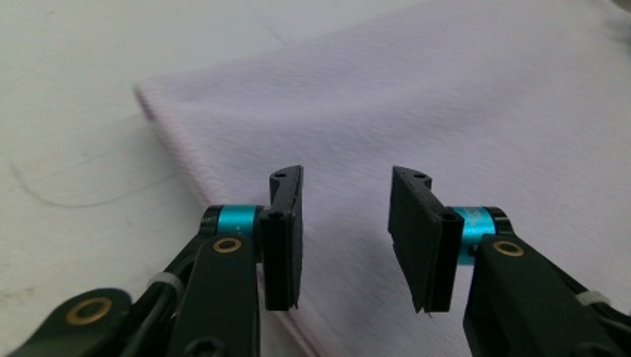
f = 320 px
Comparing the surface at column 313, row 332 with the surface at column 344, row 119, the nearer to the camera is the surface at column 313, row 332.
From where the picture was taken, the surface at column 448, row 87 is about 19.9cm away.
The real-world distance between the surface at column 313, row 332 and the surface at column 485, row 125 is approximately 15.0cm.
The camera sees the surface at column 140, row 228 at a depth of 11.9cm.
Subtracting the depth of the surface at column 348, row 298 from that of the surface at column 485, row 125 gives 6.8cm.
Looking through the camera, the surface at column 490, row 52 is about 23.5cm away.
